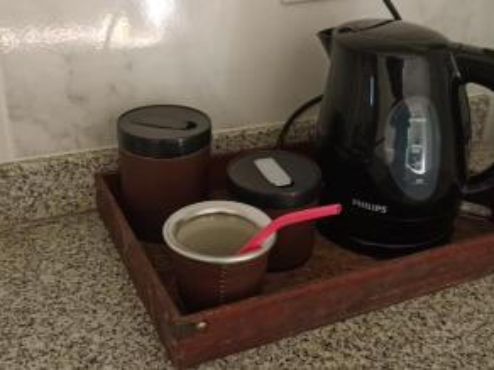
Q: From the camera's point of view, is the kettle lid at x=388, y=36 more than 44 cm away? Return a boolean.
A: True
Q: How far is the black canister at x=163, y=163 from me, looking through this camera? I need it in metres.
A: Estimated at 0.917 m.
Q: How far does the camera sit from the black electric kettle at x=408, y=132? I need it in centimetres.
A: Approximately 90.3 cm.
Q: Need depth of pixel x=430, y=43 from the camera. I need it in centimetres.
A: About 88.6 cm.
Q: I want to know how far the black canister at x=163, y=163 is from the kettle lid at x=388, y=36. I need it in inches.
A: Somewhere around 9.2 in.
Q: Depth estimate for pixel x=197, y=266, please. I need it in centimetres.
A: 82.0 cm from the camera.
